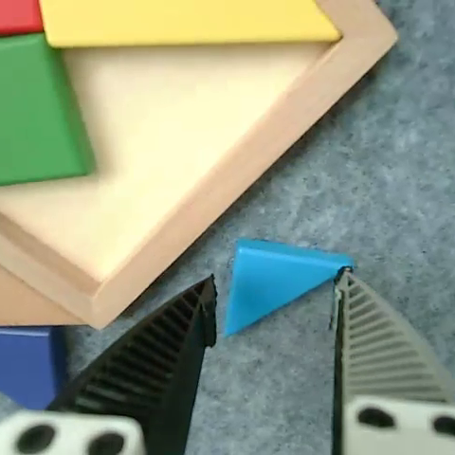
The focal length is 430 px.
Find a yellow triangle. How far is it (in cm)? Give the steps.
Location: (183, 18)
Edges: (44, 24), (334, 24)
Size in the image = 334 - 44 = 290 px
Actual size ≈ 6.6 cm
Distance from the camera = focal length · actual size / size in the image = 430 · 6.6 / 290 = 9.8 cm
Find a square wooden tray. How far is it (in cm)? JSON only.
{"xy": [250, 156], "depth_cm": 11.3}
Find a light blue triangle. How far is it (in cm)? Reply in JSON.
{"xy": [263, 274], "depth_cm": 12.7}
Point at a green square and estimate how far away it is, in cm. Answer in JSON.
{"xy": [8, 109], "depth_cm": 10.7}
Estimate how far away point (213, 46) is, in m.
0.11
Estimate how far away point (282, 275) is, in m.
0.13
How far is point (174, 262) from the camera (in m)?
0.14
